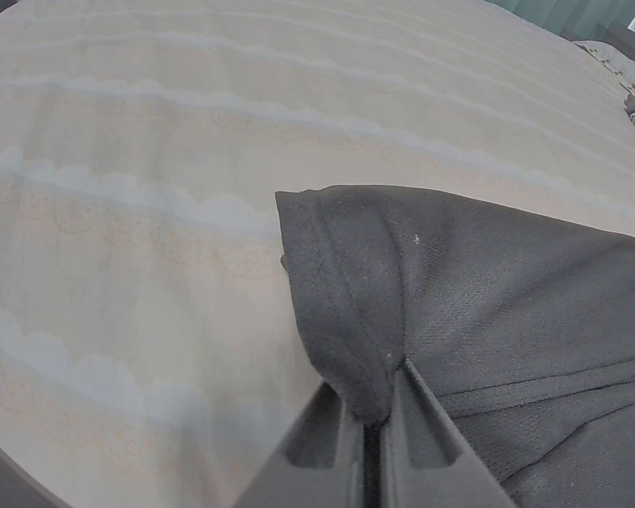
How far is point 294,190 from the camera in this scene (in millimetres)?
131

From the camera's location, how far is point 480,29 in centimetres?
36.6

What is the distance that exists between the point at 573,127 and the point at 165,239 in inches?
15.63

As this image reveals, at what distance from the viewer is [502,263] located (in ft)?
0.370

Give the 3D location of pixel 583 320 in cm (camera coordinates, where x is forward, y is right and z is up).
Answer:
(10.8, 13.5, -4.0)

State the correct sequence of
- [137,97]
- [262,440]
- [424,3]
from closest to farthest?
[262,440] → [137,97] → [424,3]

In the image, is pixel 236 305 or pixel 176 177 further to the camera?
pixel 176 177

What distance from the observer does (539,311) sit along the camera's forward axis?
0.354ft

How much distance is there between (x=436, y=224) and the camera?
0.117 meters

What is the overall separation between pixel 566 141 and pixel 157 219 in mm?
344

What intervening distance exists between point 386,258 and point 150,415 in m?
0.098

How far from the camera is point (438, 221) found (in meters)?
0.118

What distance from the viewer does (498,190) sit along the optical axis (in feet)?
0.491

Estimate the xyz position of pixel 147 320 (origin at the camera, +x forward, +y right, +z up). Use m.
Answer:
(0.097, -0.062, -0.025)

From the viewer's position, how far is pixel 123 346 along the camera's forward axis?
0.092 meters

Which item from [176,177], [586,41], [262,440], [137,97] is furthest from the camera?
[586,41]

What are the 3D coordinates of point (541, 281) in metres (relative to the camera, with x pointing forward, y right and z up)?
(0.113, 0.108, -0.017)

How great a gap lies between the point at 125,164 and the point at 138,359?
0.304 feet

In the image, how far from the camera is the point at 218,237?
116mm

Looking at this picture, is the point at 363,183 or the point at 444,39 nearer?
the point at 363,183

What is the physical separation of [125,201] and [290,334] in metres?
0.093

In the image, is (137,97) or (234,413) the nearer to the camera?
(234,413)
